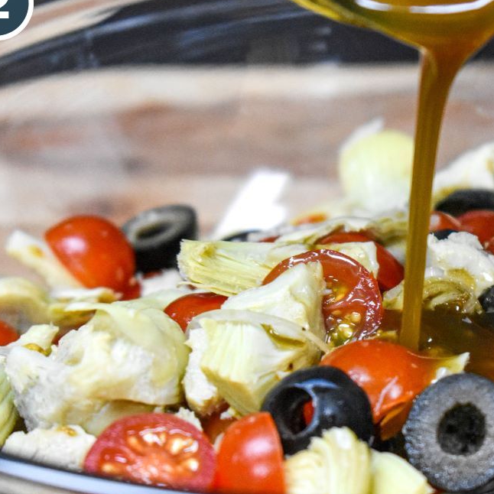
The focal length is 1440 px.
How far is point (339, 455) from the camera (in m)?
0.264
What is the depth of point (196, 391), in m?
0.289
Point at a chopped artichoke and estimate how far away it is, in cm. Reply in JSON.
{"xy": [101, 368], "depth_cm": 28.4}
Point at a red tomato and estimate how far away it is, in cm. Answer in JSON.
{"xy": [154, 453], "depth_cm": 26.9}
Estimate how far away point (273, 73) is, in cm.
42.2
